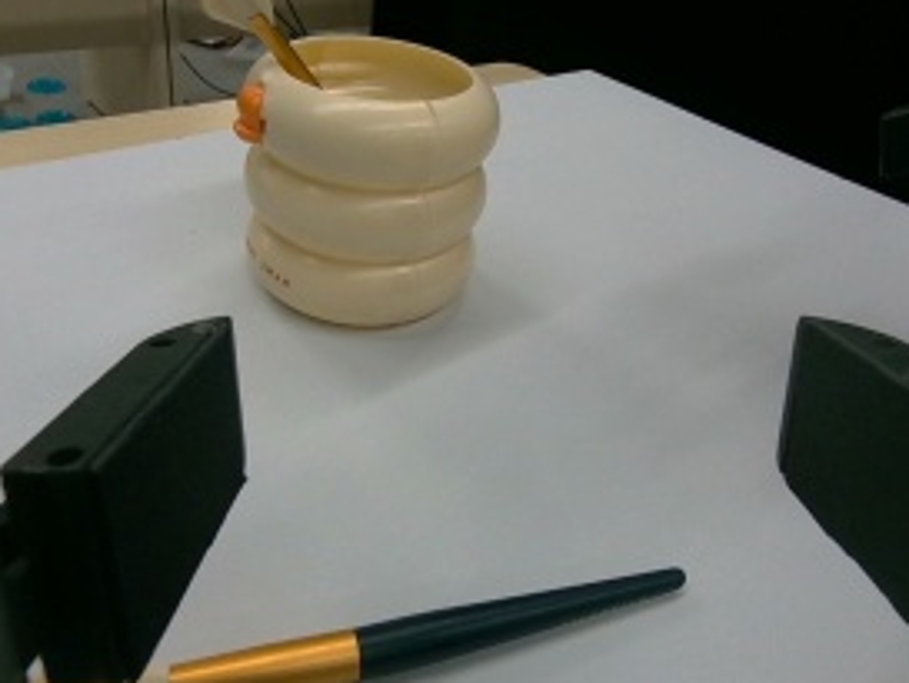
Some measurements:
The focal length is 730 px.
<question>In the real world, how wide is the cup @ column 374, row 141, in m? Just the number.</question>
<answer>0.094</answer>
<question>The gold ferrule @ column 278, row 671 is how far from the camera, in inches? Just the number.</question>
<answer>6.9</answer>
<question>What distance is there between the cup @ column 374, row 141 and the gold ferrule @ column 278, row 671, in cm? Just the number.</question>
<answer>16.7</answer>
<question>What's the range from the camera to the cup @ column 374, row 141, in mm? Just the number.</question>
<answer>254</answer>
